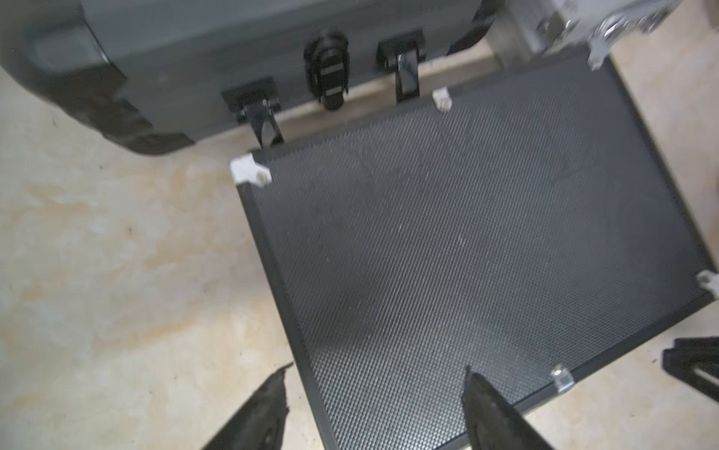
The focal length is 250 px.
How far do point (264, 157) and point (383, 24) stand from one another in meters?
0.113

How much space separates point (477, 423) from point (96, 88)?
8.91 inches

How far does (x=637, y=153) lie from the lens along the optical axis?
0.614 ft

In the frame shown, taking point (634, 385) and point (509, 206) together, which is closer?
point (509, 206)

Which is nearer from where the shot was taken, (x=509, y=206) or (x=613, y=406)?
(x=509, y=206)

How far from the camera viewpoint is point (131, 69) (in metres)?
0.128

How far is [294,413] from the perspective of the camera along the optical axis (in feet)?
0.627

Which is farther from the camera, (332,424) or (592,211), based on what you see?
(592,211)

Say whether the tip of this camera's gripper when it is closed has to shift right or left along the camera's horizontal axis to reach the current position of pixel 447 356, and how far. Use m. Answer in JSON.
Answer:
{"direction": "right", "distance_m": 0.049}

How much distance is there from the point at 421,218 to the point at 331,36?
12.1 cm

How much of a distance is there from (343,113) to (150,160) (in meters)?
0.162

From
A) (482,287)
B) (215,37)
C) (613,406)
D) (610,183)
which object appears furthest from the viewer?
(613,406)

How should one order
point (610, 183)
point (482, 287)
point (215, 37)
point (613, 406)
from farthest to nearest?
point (613, 406) → point (610, 183) → point (482, 287) → point (215, 37)

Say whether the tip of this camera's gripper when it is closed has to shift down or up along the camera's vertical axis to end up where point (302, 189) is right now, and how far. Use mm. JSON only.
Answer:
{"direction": "up", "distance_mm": 77}

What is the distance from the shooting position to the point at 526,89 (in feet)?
0.605

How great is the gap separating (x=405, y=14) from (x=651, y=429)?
0.374m

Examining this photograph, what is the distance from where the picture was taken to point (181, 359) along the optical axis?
0.187 metres

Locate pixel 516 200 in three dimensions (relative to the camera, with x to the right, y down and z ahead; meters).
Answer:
(0.101, -0.022, 0.169)

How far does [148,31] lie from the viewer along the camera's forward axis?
0.385 ft

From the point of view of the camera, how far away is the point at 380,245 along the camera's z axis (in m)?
0.157

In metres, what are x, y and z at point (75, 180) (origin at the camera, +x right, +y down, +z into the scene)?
(-0.228, -0.040, 0.197)

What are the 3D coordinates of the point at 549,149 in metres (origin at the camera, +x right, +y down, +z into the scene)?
(0.130, -0.057, 0.179)

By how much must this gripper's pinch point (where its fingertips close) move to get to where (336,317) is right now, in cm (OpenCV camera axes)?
(-1.7, -0.5, 5.3)

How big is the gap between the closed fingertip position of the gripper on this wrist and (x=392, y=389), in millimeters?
62

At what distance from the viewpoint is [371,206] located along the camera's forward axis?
16.0 cm

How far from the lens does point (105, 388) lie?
0.179 m

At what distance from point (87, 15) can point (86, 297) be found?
0.175 m
